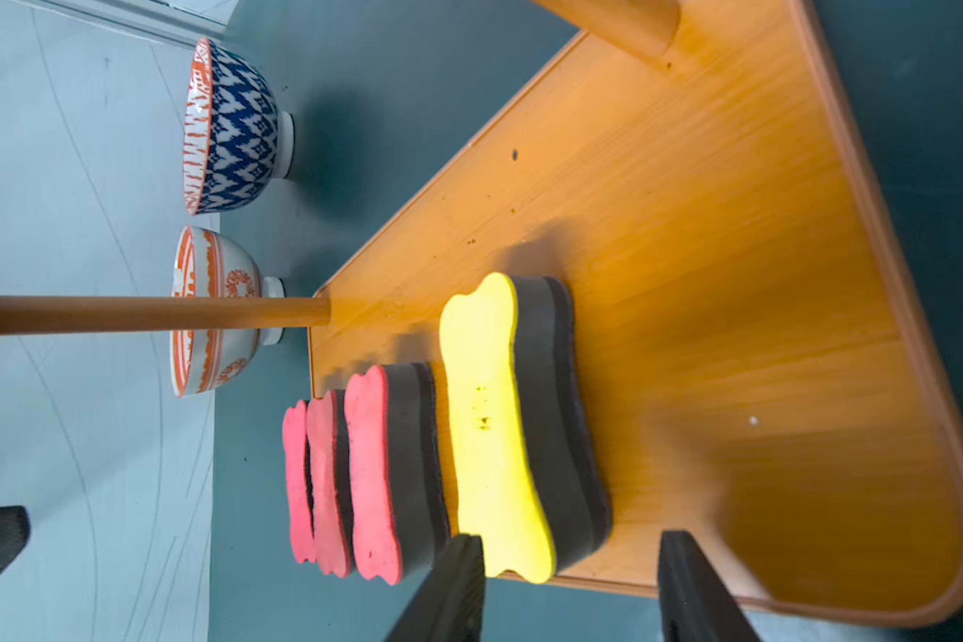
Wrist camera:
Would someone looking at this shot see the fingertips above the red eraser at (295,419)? no
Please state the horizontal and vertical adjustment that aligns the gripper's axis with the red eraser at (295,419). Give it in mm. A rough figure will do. left 131; down 69
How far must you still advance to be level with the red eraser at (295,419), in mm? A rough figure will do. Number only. 122
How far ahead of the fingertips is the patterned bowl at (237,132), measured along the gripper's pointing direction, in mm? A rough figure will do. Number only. 266
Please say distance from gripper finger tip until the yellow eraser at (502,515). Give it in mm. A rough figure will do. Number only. 30
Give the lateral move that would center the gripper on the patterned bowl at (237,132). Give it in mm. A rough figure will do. left 215
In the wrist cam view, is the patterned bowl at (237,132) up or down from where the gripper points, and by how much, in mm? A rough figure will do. up 34
